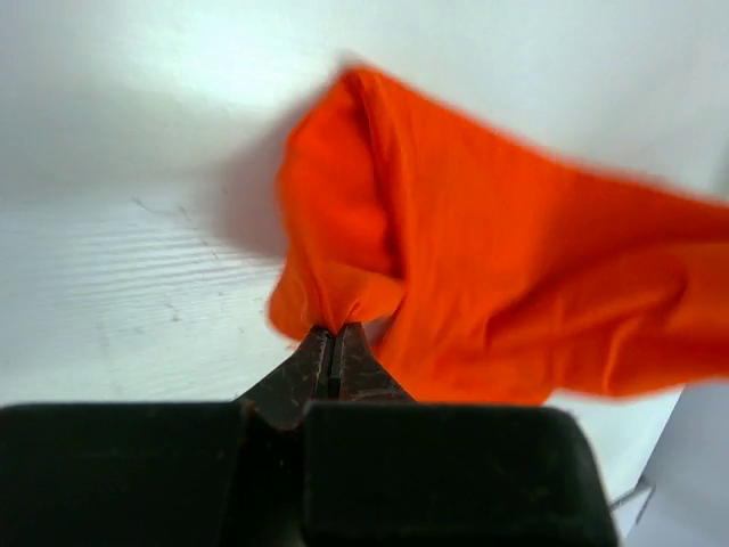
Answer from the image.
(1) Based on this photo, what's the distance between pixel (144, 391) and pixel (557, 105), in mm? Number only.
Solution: 298
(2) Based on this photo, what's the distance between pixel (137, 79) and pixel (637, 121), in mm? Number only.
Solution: 346
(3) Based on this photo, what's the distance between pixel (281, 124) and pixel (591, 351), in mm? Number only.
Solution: 255
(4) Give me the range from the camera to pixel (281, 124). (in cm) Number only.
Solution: 20.4
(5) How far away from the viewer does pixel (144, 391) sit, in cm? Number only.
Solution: 22.2
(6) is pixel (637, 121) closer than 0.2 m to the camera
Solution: No.
